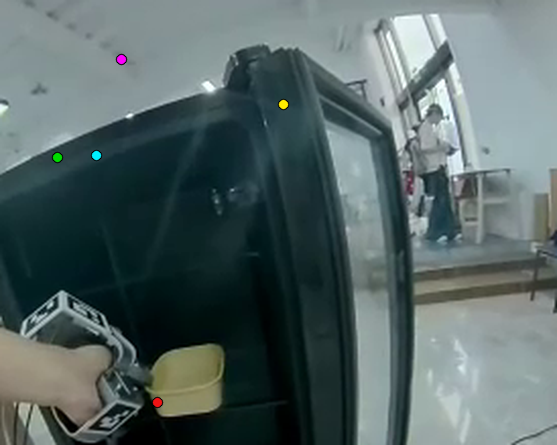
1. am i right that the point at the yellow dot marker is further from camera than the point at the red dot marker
no
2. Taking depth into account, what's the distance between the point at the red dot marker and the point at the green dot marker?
341 millimeters
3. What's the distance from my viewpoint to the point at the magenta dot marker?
2942 millimeters
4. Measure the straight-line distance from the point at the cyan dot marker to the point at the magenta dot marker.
3394 millimeters
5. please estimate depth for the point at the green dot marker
287 millimeters
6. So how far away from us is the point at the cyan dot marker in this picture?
295 millimeters
